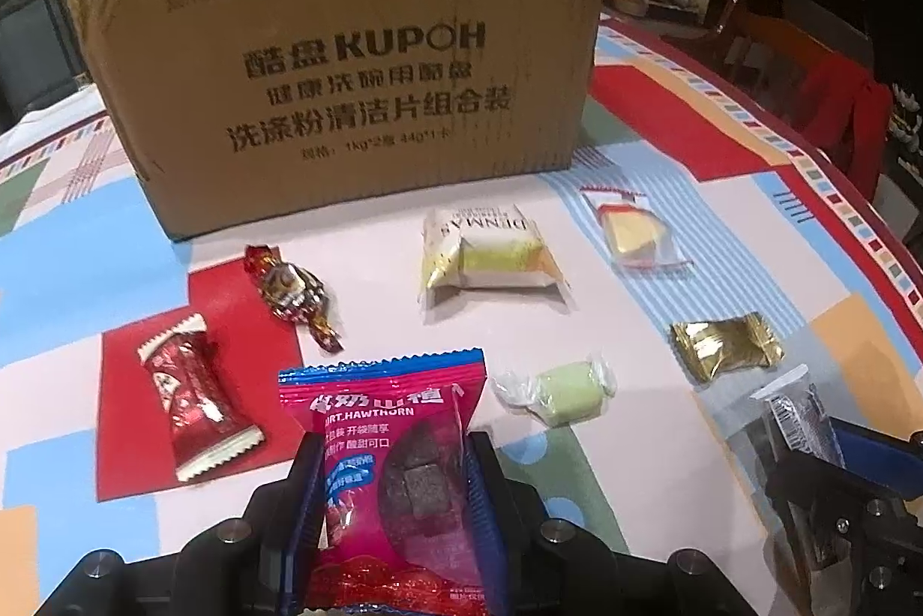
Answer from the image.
(1) Could you figure out which of the gold packet at pixel column 726, row 347 and the pink hawthorn snack packet at pixel column 393, row 419 is farther away?
Solution: That's the gold packet.
(2) The green sweet at pixel column 565, row 396 less wide than 4.2 cm?
Solution: Yes
(3) farther from camera: the dark foil sweet at pixel column 292, row 295 or the red candy packet at pixel column 190, row 396?
Solution: The dark foil sweet lies farther out.
